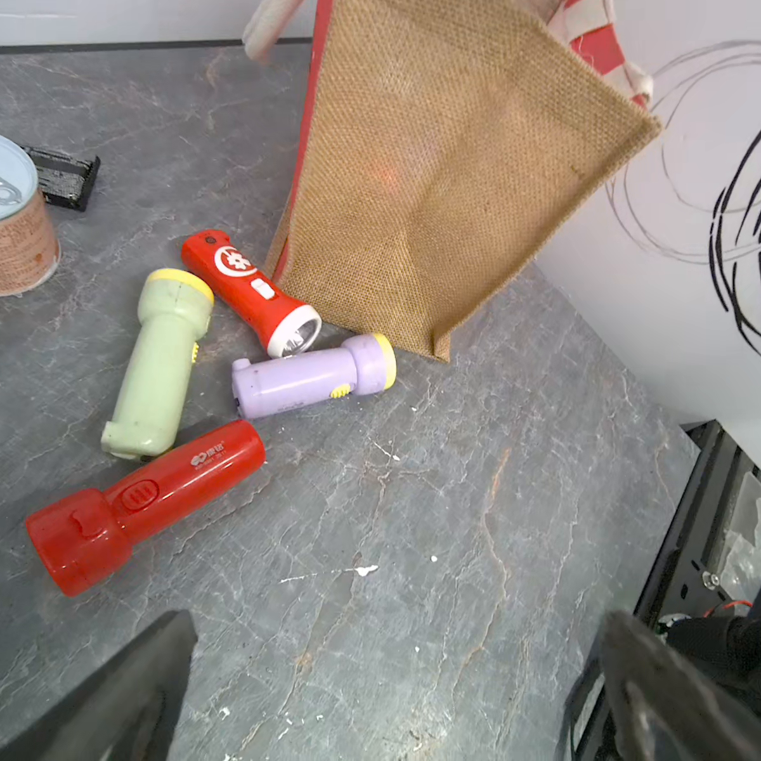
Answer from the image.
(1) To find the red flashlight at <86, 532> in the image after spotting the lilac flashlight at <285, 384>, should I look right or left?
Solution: Left
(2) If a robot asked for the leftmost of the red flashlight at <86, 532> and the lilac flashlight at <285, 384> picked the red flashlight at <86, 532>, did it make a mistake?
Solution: No
